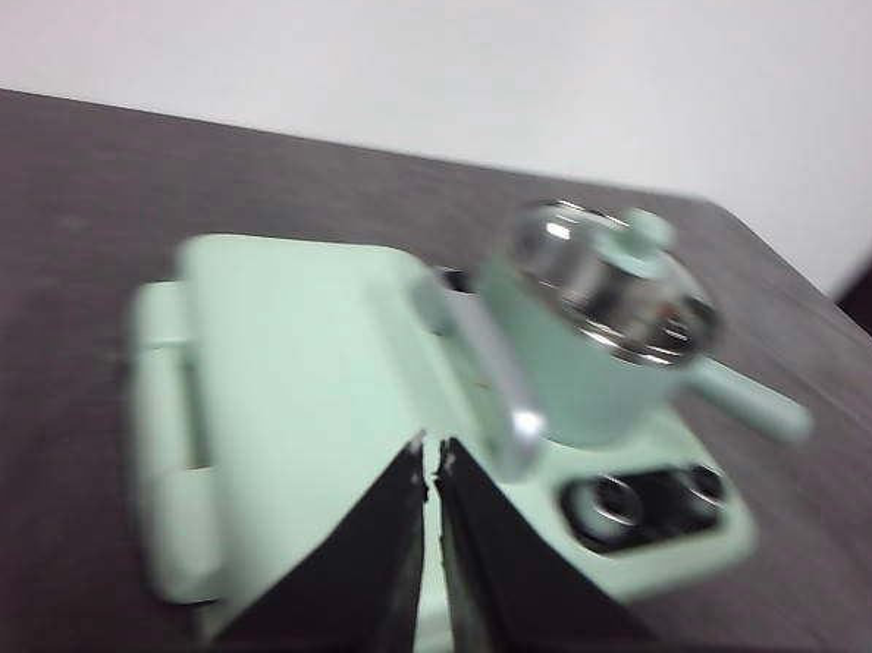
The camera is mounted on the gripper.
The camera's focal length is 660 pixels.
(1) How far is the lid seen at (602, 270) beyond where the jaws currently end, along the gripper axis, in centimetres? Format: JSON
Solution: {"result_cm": 30}
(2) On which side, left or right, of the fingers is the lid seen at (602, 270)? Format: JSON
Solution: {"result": "right"}
